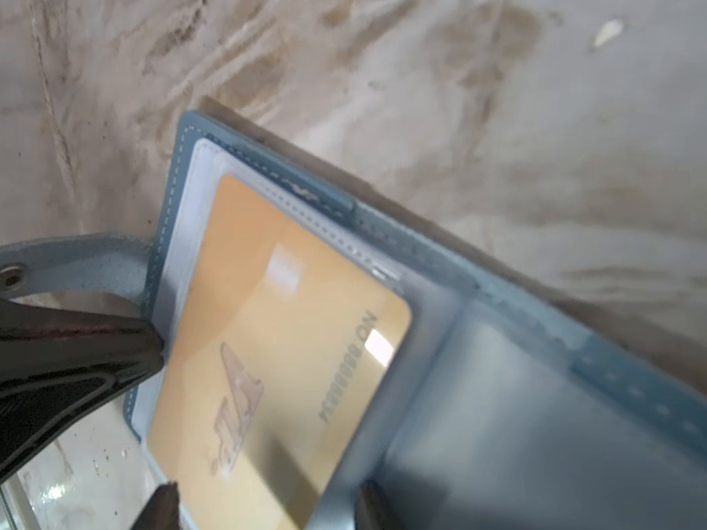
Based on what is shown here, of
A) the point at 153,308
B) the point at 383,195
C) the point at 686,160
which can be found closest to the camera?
the point at 686,160

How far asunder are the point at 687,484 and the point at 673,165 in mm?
40

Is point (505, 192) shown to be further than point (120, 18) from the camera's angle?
No

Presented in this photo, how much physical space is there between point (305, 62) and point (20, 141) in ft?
0.54

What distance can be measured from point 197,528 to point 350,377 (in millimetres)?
69

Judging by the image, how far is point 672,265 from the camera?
0.07 meters

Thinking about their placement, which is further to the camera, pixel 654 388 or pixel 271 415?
pixel 271 415

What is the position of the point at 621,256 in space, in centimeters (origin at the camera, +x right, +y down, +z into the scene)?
(3.7, -0.1, 7.4)

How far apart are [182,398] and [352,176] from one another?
0.07 metres

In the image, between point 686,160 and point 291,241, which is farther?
point 291,241

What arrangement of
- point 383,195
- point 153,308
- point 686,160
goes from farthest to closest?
point 153,308, point 383,195, point 686,160

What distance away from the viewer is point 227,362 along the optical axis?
0.11m

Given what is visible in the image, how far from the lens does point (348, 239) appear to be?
88 mm

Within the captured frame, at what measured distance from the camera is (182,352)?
117 millimetres

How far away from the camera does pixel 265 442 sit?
0.336ft

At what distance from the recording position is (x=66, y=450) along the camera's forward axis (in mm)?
184

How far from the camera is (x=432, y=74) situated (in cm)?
8.5

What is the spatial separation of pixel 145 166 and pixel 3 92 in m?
0.12

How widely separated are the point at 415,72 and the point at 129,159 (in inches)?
3.89

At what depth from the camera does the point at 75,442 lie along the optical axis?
178 millimetres

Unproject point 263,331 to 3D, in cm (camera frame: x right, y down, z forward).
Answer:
(-2.1, 1.4, 10.0)

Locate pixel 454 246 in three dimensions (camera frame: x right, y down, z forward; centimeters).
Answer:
(1.7, -0.3, 8.7)

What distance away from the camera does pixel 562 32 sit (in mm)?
75
